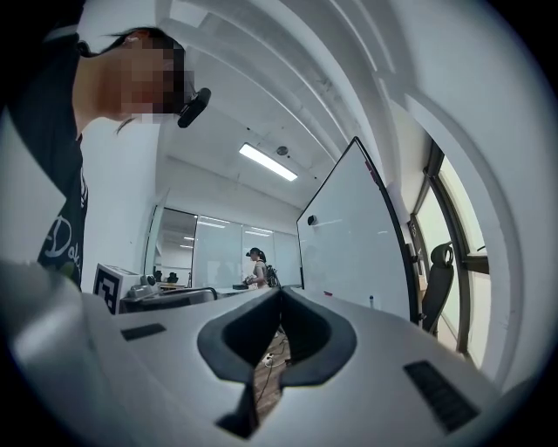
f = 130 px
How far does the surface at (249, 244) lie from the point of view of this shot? 333.0 cm
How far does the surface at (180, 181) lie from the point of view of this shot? 245.1 cm
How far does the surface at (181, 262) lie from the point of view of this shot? 231.5 cm
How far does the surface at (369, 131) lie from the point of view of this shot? 80.6 cm
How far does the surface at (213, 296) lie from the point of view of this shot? 16.8 cm
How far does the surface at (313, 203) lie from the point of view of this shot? 116.2 cm
